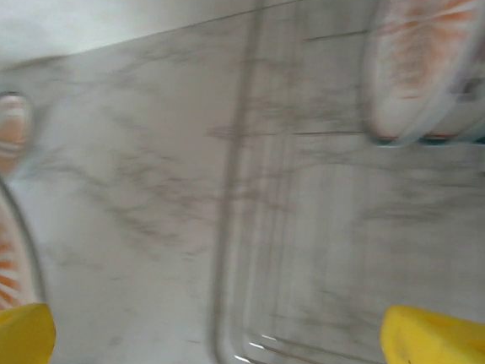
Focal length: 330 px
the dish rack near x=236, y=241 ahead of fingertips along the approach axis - 23.4cm.
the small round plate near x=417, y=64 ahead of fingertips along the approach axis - 19.2cm.
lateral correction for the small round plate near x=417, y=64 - Right.
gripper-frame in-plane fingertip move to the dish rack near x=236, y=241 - 2.0cm to the right; 12.4cm down.
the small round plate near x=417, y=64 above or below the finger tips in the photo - Above.
